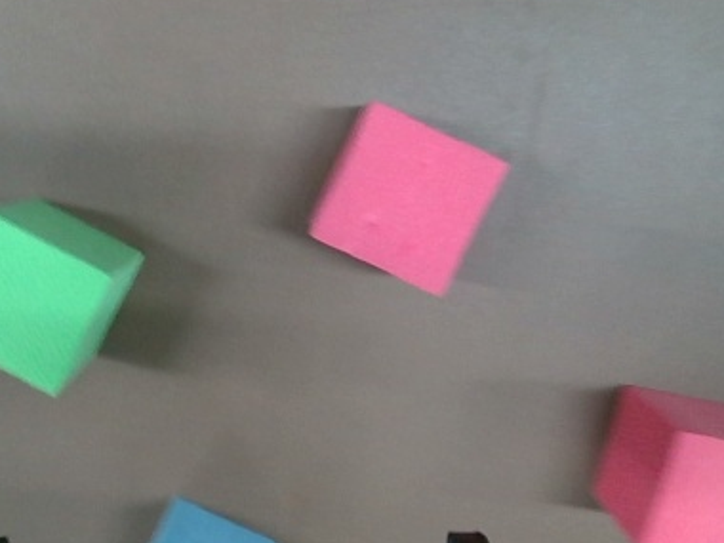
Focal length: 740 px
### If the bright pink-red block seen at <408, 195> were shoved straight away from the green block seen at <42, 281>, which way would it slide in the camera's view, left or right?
right

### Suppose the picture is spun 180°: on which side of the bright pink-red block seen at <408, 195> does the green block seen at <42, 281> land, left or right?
right

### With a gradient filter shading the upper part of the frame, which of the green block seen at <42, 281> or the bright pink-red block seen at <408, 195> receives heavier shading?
the bright pink-red block

